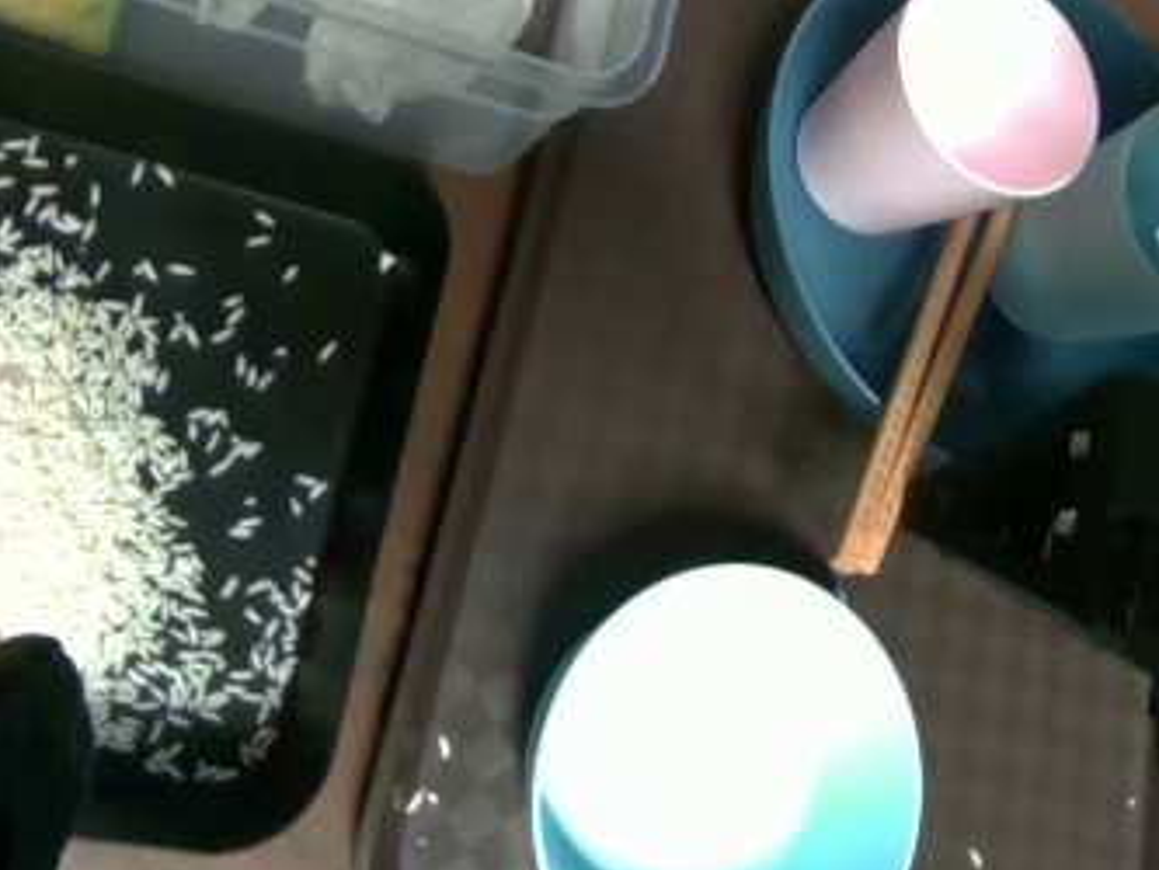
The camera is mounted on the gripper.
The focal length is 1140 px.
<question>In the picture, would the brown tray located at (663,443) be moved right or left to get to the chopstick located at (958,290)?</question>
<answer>right</answer>
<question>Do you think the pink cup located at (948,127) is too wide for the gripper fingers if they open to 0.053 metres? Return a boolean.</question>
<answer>true</answer>
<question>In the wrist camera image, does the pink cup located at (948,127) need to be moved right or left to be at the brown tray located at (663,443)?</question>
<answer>left</answer>
